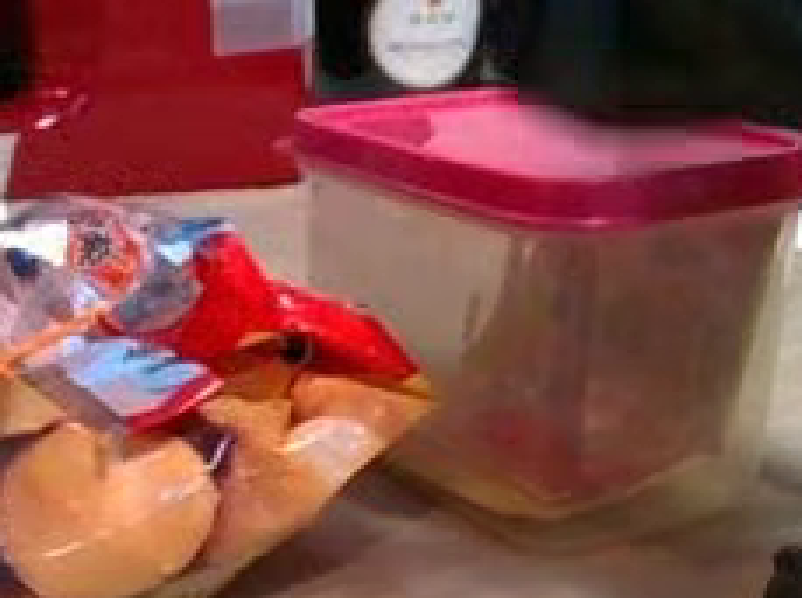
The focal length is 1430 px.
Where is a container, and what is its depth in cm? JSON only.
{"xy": [551, 285], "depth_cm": 24.1}
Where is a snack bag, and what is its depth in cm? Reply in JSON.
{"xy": [96, 463], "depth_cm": 21.1}
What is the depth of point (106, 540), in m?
0.207
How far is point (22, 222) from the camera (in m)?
0.287
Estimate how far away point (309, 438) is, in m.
0.216
